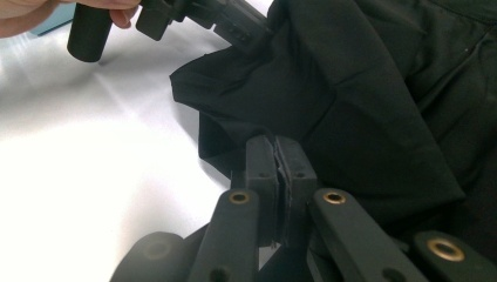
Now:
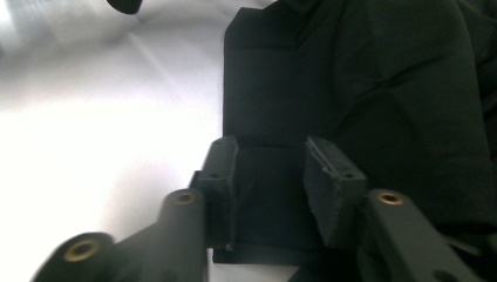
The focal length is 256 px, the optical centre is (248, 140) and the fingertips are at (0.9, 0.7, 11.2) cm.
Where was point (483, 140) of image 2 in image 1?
[428, 131]
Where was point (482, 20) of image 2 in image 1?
[416, 32]
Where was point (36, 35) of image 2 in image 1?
[11, 79]
